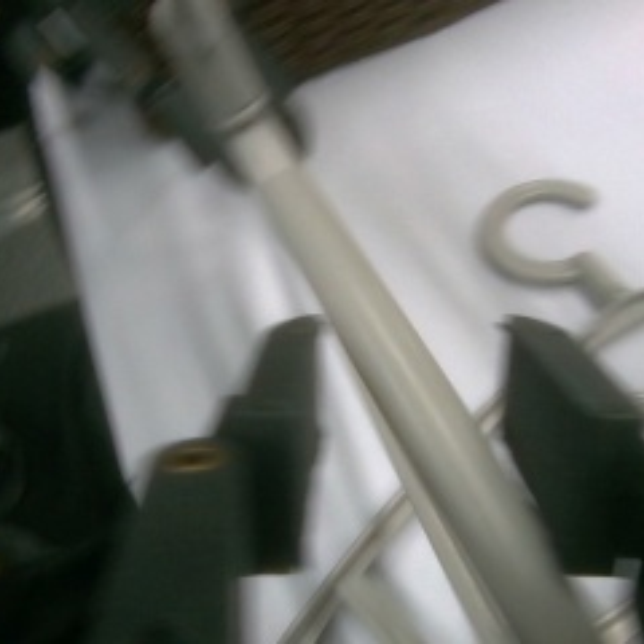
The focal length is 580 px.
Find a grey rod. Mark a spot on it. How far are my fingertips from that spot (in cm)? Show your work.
Where the fingertips would meet: at (404, 367), depth ≈ 11.2 cm
Grey rod: at (487, 516), depth ≈ 8.7 cm
Forward = object depth − fingertip depth = 8.7 − 11.2 = -2.5 cm
Right of the fingertips ≈ 1.0 cm
Down from the fingertips ≈ 2.1 cm
Distance = √(forward² + right² + down²) = √((-2.5)² + 1.0² + 2.1²) = 3.4 cm
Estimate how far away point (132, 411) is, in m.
0.268
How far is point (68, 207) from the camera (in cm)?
34.5
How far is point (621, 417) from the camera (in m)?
0.072
